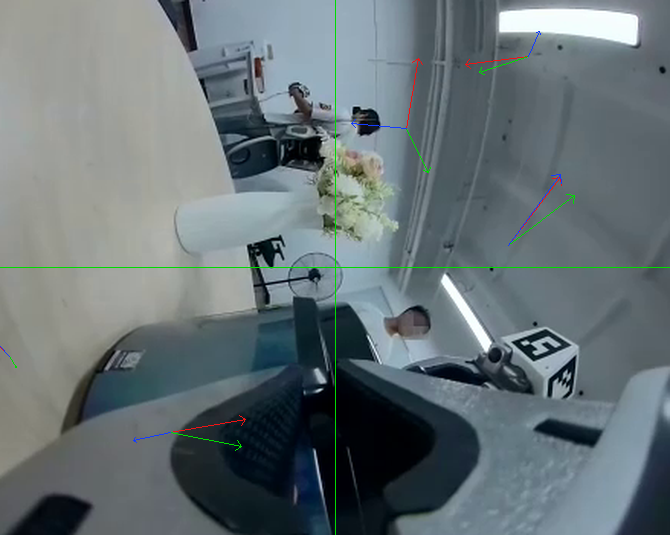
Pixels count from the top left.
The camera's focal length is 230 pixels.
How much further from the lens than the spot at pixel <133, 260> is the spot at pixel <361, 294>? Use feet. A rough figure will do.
15 feet
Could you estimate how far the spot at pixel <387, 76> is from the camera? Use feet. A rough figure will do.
8 feet
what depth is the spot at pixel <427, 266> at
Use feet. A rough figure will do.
16 feet
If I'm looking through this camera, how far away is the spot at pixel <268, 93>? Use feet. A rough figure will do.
7 feet
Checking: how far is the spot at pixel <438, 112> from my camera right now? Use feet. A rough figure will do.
8 feet
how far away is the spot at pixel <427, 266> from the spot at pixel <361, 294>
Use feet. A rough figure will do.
5 feet
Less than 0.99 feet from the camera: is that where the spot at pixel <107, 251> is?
yes
